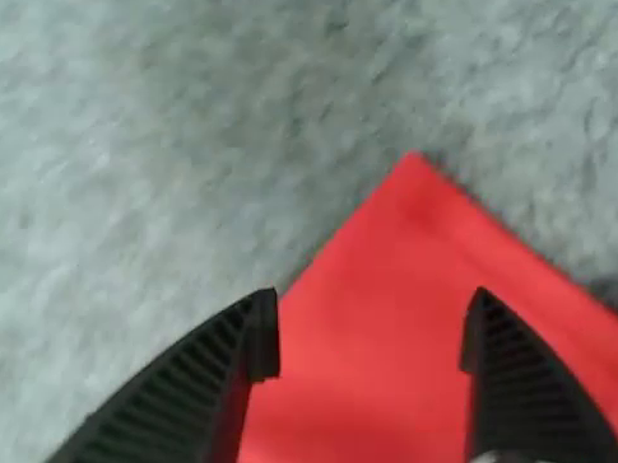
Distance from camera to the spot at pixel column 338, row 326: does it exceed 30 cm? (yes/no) no
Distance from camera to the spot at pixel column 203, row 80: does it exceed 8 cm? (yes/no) yes
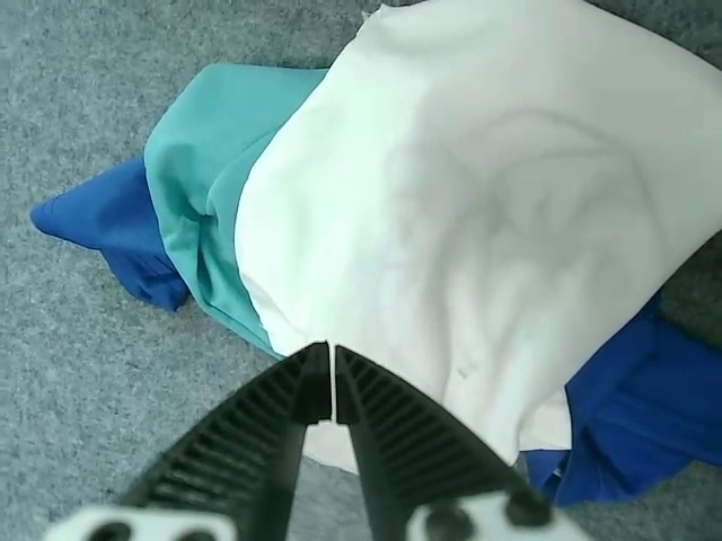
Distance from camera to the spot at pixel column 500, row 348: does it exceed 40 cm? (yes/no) no
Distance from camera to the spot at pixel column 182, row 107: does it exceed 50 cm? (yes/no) no
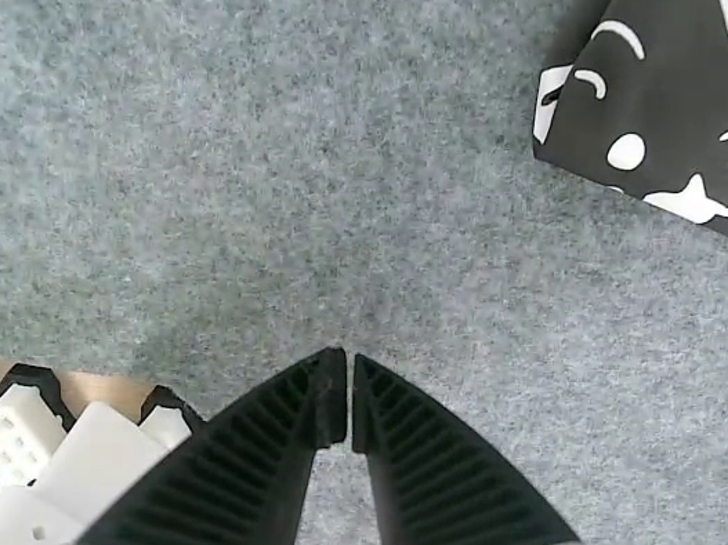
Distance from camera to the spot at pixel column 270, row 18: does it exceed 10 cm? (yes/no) yes
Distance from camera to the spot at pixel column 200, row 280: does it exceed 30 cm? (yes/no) no
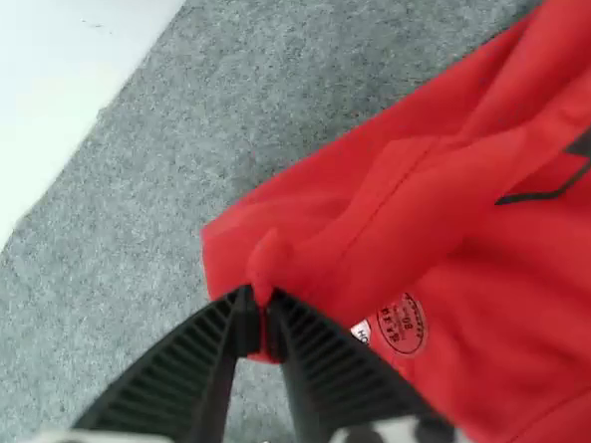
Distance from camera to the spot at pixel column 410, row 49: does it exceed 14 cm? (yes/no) yes
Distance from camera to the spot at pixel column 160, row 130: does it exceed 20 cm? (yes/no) yes
